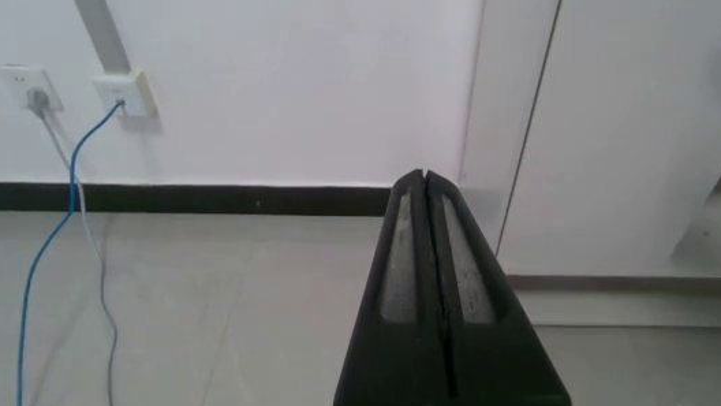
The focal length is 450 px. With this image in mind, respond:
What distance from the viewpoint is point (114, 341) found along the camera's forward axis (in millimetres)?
651

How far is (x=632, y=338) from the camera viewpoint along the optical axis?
640mm

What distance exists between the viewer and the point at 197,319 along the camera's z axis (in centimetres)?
67.1

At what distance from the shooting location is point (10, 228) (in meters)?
0.794

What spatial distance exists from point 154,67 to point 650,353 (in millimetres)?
824

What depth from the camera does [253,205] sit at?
30.77 inches

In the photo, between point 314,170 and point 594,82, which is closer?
point 594,82

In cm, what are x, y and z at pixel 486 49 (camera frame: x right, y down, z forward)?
(15.7, -19.1, 54.8)

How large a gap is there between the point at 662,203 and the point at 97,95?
0.767m

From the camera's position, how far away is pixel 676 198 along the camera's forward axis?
47.6cm

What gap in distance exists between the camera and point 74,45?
2.069ft

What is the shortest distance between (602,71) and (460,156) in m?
0.342

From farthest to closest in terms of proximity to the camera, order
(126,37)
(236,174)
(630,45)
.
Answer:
(236,174) → (126,37) → (630,45)

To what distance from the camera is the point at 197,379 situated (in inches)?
24.00

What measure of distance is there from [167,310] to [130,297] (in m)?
0.067

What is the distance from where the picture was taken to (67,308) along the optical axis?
2.261ft

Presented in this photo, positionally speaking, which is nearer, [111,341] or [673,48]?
[673,48]

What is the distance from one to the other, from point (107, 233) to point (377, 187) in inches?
18.38

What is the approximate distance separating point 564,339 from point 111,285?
696mm

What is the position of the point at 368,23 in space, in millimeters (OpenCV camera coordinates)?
(10, -239, 595)

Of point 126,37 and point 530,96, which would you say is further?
point 126,37

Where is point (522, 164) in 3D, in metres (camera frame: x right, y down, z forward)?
(0.164, -0.039, 0.445)

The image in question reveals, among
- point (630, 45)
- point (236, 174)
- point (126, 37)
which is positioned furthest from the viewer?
point (236, 174)
